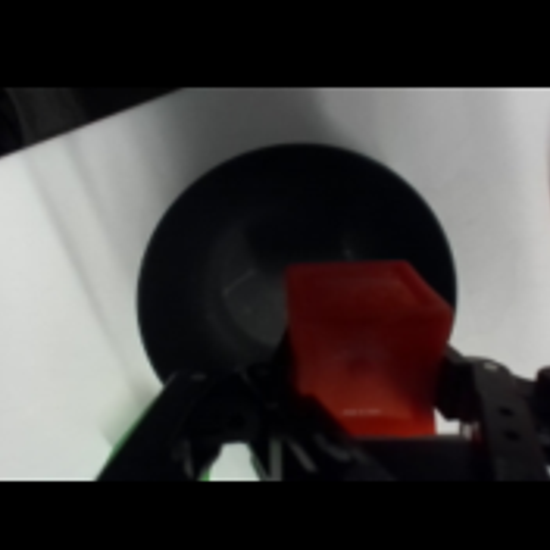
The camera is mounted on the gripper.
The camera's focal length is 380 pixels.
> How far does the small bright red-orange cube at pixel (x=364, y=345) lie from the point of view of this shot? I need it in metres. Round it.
0.12m
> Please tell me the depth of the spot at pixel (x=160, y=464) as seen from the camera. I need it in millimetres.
79mm
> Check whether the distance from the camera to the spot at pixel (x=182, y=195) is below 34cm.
yes
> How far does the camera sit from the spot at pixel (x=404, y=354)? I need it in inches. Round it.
5in
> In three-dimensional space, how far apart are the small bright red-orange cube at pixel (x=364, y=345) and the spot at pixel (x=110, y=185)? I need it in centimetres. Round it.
20cm
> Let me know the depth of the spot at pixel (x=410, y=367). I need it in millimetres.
126mm
